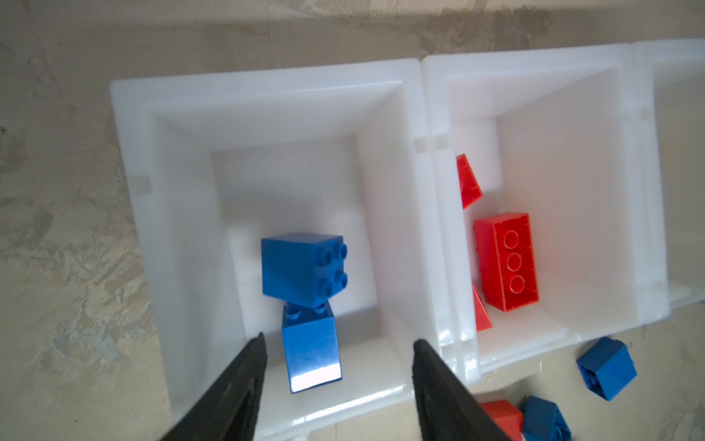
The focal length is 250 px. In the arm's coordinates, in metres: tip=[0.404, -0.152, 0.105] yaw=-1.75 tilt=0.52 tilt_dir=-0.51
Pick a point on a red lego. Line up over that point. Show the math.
Red lego: pixel (503, 233)
Spot straight below the gripper: (320, 304)
Offset right in the image ~ 0.136 m
Offset up in the image ~ 0.038 m
Image right, in the arm's axes = (cos(yaw), sin(yaw)) = (cos(-1.75), sin(-1.75)) = (-0.178, -0.984)
Image up, in the arm's axes = (-sin(yaw), cos(yaw)) = (0.984, -0.178)
Move = offset right * image right + offset up * image up = 0.136 * (-0.178, -0.984) + 0.038 * (0.984, -0.178) = (0.013, -0.141) m
Goal = tip + move = (0.404, -0.152) + (0.013, -0.141) = (0.417, -0.293) m
Distance to move = sqrt(0.013**2 + (-0.141)**2) = 0.142 m
Lined up before moving (within 0.02 m)? 0.142 >= 0.02, so no
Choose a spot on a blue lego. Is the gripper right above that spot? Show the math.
Blue lego: pixel (606, 365)
Spot straight below the gripper: (320, 304)
Offset right in the image ~ 0.253 m
Offset up in the image ~ -0.072 m
Image right, in the arm's axes = (cos(yaw), sin(yaw)) = (cos(-1.75), sin(-1.75)) = (-0.178, -0.984)
Image up, in the arm's axes = (-sin(yaw), cos(yaw)) = (0.984, -0.178)
Move = offset right * image right + offset up * image up = 0.253 * (-0.178, -0.984) + (-0.072) * (0.984, -0.178) = (-0.116, -0.236) m
Goal = tip + move = (0.404, -0.152) + (-0.116, -0.236) = (0.288, -0.388) m
Distance to move = sqrt((-0.116)**2 + (-0.236)**2) = 0.263 m
Lined up (within 0.02 m)? 0.263 >= 0.02, so no
